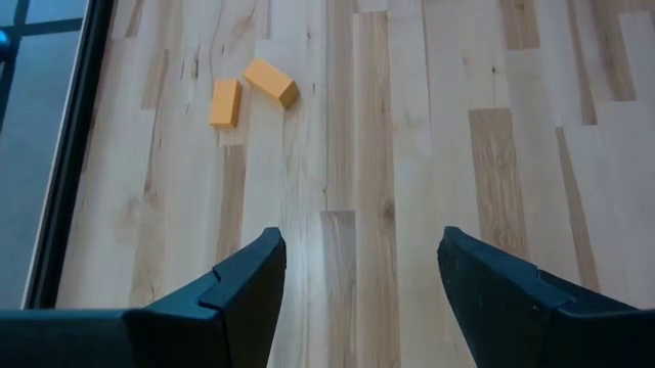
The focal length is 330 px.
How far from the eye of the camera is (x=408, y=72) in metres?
0.40

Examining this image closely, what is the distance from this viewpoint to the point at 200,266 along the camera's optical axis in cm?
38.0

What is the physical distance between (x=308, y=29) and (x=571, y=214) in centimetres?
37.9

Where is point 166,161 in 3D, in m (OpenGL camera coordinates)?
(-0.208, 0.033, -0.418)

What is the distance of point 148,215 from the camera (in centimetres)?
40.4

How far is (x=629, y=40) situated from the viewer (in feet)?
1.23

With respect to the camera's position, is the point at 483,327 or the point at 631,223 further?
the point at 631,223

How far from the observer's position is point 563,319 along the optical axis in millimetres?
55

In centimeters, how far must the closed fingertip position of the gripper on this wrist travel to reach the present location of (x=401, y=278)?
25.9

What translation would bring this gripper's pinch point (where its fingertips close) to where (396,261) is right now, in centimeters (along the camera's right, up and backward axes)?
(6.0, -6.0, -24.3)

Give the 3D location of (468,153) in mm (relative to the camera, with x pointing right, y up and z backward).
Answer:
(154, 37, -370)

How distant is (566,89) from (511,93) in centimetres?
6.0

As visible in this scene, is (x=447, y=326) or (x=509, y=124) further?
(x=509, y=124)

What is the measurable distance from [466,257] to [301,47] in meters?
0.41

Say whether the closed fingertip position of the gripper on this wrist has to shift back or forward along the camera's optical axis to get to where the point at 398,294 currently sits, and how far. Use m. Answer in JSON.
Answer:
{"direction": "forward", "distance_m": 0.235}

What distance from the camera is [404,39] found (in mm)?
414

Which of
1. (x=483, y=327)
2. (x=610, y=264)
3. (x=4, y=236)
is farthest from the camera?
(x=4, y=236)

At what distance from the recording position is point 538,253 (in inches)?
13.24

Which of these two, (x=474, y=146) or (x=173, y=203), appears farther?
(x=173, y=203)

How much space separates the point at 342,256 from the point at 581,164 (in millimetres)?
275

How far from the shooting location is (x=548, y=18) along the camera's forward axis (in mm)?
394

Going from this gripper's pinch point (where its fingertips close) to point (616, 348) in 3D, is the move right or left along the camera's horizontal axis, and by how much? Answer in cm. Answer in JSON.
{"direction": "right", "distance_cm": 3.0}

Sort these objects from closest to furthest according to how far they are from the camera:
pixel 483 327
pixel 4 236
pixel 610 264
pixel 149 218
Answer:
pixel 483 327, pixel 610 264, pixel 149 218, pixel 4 236

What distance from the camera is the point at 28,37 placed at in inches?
20.81

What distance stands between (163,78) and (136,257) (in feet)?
0.79

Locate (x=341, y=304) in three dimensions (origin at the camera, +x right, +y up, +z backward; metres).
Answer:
(0.012, -0.124, -0.350)

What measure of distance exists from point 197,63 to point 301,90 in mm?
155
